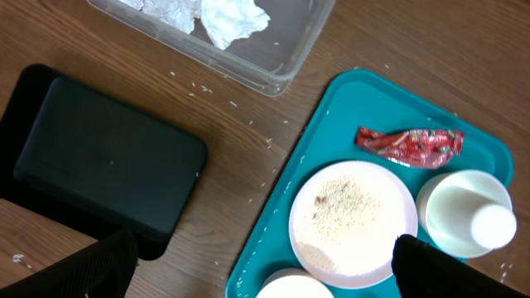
Query: Do you know how wide the white bowl seen at column 466, row 216 is? Measure in centimeters. Reply in plain English.
Result: Close to 12.3 centimetres.
Query: Can you estimate how wide the red foil wrapper actually is? Measure in centimeters. Reply in plain English.
Result: About 4.9 centimetres, judging by the image.
Query: Kindly provide the distance between the white bowl seen at column 466, row 216 and the red foil wrapper seen at column 418, row 148. Measure in centimeters. Reply in plain English.
Result: 10.1 centimetres
Query: Camera-to-white bowl seen at column 466, row 216 range? Measure in centimeters. Reply in plain English.
Result: About 32.7 centimetres.
